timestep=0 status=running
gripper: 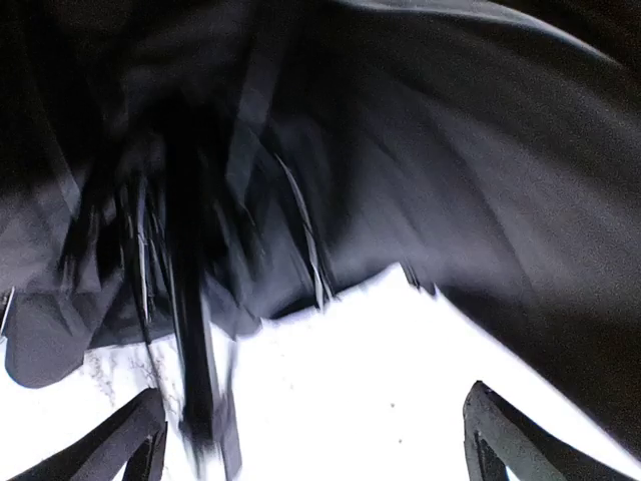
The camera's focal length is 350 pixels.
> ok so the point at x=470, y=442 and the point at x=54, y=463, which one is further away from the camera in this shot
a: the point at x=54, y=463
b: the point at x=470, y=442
b: the point at x=470, y=442
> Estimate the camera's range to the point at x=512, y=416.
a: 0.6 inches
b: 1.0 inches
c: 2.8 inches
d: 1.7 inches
c: 2.8 inches
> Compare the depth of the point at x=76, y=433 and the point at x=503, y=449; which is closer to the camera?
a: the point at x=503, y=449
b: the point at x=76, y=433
a: the point at x=503, y=449
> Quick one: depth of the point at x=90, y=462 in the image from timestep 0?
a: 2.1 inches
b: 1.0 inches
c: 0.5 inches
a: 2.1 inches
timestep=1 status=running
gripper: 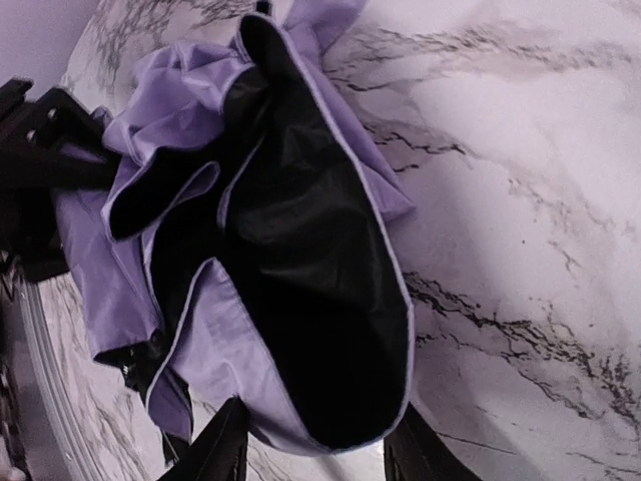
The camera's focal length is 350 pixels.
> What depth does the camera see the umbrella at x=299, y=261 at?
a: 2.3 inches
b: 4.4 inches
b: 4.4 inches
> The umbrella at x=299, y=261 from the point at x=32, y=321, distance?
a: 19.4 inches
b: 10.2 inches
a: 19.4 inches
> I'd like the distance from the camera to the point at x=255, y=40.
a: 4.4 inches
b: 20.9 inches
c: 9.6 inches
a: 4.4 inches
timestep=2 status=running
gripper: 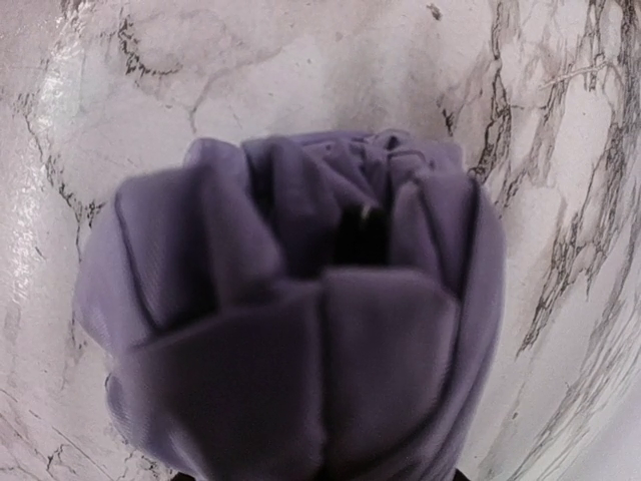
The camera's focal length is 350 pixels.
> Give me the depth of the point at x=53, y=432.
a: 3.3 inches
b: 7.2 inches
a: 3.3 inches
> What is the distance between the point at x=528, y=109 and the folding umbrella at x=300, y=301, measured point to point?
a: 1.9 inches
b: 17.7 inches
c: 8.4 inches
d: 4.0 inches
d: 4.0 inches
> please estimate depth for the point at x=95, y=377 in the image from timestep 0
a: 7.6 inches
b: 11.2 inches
b: 11.2 inches
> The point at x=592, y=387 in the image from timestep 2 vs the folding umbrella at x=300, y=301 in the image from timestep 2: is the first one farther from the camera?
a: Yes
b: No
a: Yes
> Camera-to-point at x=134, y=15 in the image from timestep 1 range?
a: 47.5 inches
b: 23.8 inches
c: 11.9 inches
c: 11.9 inches
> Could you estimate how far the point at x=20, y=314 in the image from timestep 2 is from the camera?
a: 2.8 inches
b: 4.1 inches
a: 2.8 inches
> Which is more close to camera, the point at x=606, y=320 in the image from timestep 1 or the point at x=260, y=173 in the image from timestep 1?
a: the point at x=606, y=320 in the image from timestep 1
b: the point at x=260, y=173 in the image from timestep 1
a: the point at x=606, y=320 in the image from timestep 1
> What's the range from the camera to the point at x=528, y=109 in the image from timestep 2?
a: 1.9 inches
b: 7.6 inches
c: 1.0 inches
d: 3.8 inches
d: 3.8 inches
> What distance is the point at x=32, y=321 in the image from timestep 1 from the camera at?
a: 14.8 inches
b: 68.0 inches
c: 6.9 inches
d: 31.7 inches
a: 14.8 inches
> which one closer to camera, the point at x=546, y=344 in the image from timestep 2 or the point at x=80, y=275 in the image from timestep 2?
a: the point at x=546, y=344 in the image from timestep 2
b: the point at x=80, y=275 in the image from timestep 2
b: the point at x=80, y=275 in the image from timestep 2
